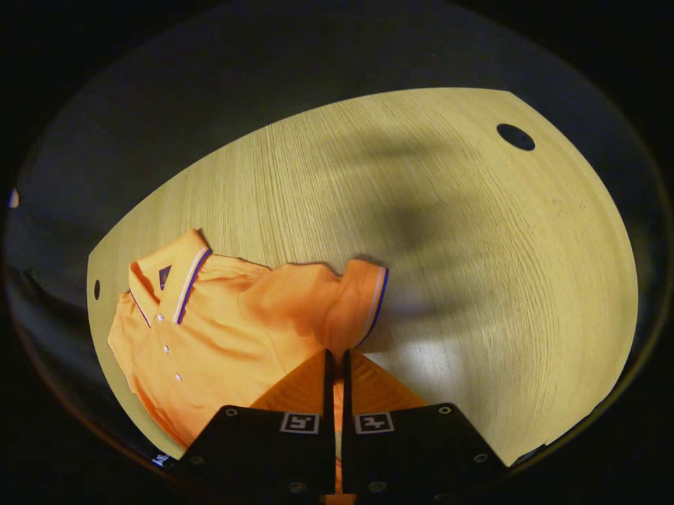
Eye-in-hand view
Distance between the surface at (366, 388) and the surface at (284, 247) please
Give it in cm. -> 15.0
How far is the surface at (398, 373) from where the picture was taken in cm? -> 14.9
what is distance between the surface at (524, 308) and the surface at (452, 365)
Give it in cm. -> 8.3
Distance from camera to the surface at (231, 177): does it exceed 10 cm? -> yes
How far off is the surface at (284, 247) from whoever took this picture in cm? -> 20.1
